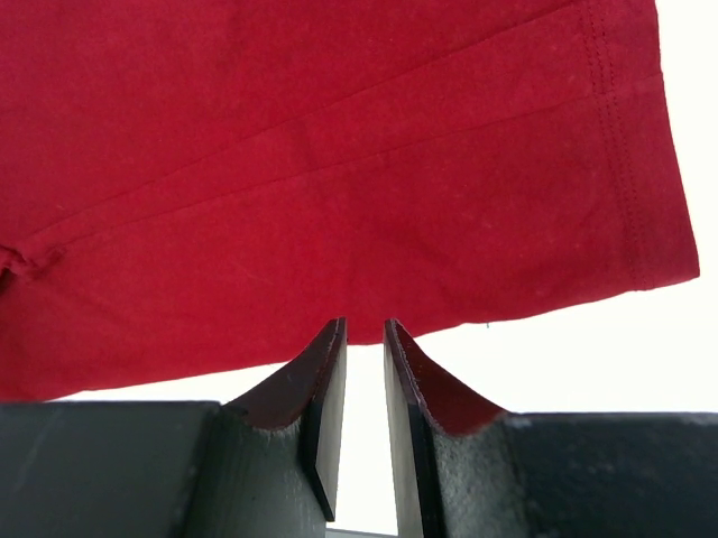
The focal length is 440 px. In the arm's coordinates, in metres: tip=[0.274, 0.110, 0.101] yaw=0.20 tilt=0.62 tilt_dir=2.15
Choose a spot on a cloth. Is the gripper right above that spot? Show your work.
Cloth: pixel (337, 168)
Where the gripper would land: (408, 261)
Error right in the picture: about -0.038 m
Error up in the picture: about 0.045 m
Picture right, in the arm's axes = (cos(yaw), sin(yaw)) = (cos(0.20), sin(0.20)) = (0.980, 0.199)
Picture up, in the arm's axes = (-sin(yaw), cos(yaw)) = (-0.199, 0.980)
Move = error right * picture right + error up * picture up = -0.038 * (0.980, 0.199) + 0.045 * (-0.199, 0.980) = (-0.046, 0.037) m
Target = tip + move = (0.274, 0.110) + (-0.046, 0.037) = (0.228, 0.147) m
Distance to move = sqrt((-0.046)^2 + 0.037^2) = 0.059 m
Lined up (within 0.02 m)? 0.059 >= 0.02, so no
